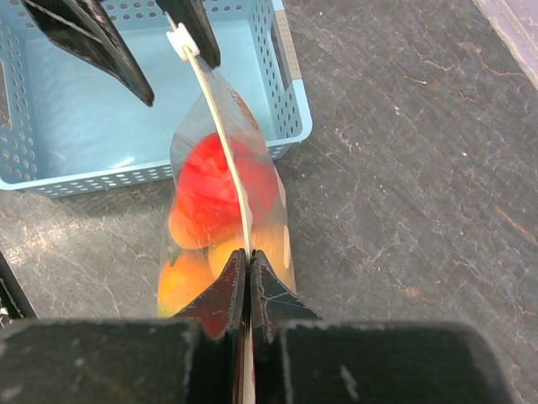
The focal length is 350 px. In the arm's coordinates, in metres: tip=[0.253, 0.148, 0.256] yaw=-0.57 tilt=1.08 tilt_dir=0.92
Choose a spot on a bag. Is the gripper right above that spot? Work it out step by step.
Bag: pixel (216, 177)
Spot straight below the gripper: (217, 270)
Gap right in the picture ≈ -0.012 m
Gap up in the picture ≈ 0.048 m
Picture right, in the arm's axes = (cos(yaw), sin(yaw)) = (cos(-0.57), sin(-0.57)) = (0.842, -0.540)
Picture up, in the arm's axes = (-sin(yaw), cos(yaw)) = (0.540, 0.842)
Move = gap right * picture right + gap up * picture up = -0.012 * (0.842, -0.540) + 0.048 * (0.540, 0.842) = (0.016, 0.047) m
New position = tip + move = (0.253, 0.148) + (0.016, 0.047) = (0.269, 0.195) m
Distance to move = sqrt(0.016^2 + 0.047^2) = 0.050 m
Lined up (within 0.02 m)? 0.050 >= 0.02, so no
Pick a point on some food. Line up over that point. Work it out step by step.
Food: pixel (204, 218)
Spot straight below the gripper: (217, 270)
Gap right in the picture ≈ -0.018 m
Gap up in the picture ≈ 0.026 m
Picture right, in the arm's axes = (cos(yaw), sin(yaw)) = (cos(-0.57), sin(-0.57)) = (0.842, -0.540)
Picture up, in the arm's axes = (-sin(yaw), cos(yaw)) = (0.540, 0.842)
Move = gap right * picture right + gap up * picture up = -0.018 * (0.842, -0.540) + 0.026 * (0.540, 0.842) = (-0.001, 0.032) m
New position = tip + move = (0.253, 0.148) + (-0.001, 0.032) = (0.252, 0.180) m
Distance to move = sqrt((-0.001)^2 + 0.032^2) = 0.032 m
Lined up before the move (within 0.02 m)? 0.032 >= 0.02, so no
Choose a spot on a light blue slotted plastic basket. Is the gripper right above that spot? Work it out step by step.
Light blue slotted plastic basket: pixel (66, 131)
Spot straight below the gripper: (217, 270)
Gap right in the picture ≈ -0.171 m
Gap up in the picture ≈ 0.153 m
Picture right, in the arm's axes = (cos(yaw), sin(yaw)) = (cos(-0.57), sin(-0.57)) = (0.842, -0.540)
Picture up, in the arm's axes = (-sin(yaw), cos(yaw)) = (0.540, 0.842)
Move = gap right * picture right + gap up * picture up = -0.171 * (0.842, -0.540) + 0.153 * (0.540, 0.842) = (-0.061, 0.221) m
New position = tip + move = (0.253, 0.148) + (-0.061, 0.221) = (0.192, 0.369) m
Distance to move = sqrt((-0.061)^2 + 0.221^2) = 0.229 m
Lined up (within 0.02 m)? 0.229 >= 0.02, so no
